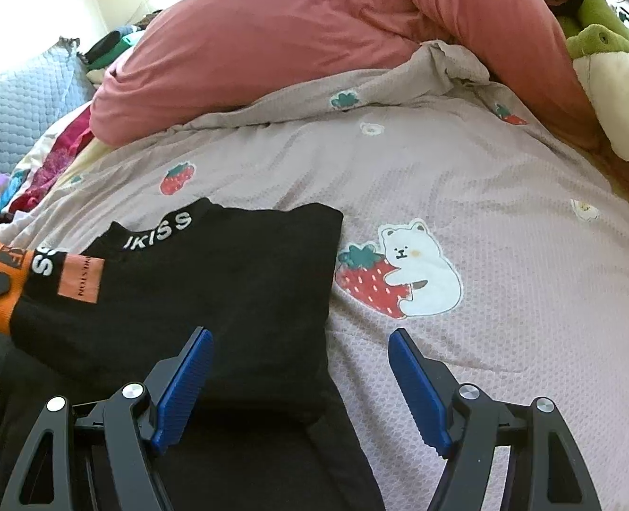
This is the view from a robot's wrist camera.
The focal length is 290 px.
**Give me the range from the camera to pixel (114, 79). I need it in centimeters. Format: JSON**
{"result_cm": 41.1}

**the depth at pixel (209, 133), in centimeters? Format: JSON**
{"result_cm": 42.8}

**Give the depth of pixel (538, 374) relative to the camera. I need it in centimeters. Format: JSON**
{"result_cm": 13.2}

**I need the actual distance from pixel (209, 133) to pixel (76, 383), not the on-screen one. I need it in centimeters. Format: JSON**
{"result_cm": 40.8}

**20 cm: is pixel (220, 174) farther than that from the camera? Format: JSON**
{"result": true}

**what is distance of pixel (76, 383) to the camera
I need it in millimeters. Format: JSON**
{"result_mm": 173}

